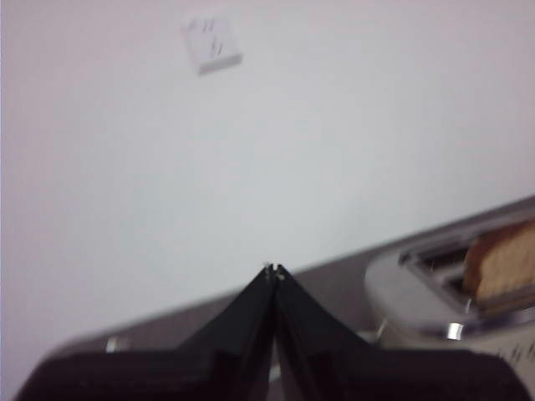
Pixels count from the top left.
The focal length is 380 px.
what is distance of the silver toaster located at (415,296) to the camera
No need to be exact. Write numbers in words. thirty-four centimetres
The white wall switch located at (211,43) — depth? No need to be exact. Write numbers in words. seventy-one centimetres
